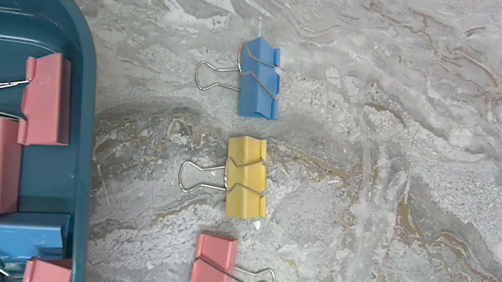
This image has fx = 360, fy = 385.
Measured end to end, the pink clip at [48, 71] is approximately 5.0 centimetres.
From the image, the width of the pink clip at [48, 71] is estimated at 3.0 centimetres.
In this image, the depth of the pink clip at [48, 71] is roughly 22.0 centimetres.
